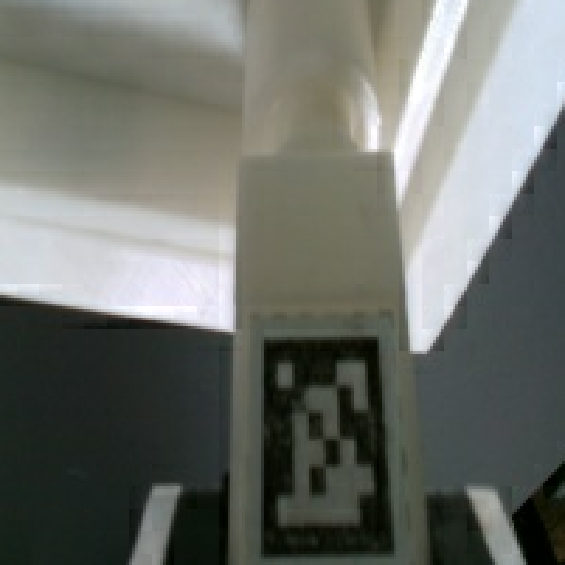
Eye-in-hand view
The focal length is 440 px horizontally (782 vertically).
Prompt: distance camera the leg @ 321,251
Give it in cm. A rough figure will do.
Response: 8

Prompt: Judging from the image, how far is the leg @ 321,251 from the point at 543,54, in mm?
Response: 56

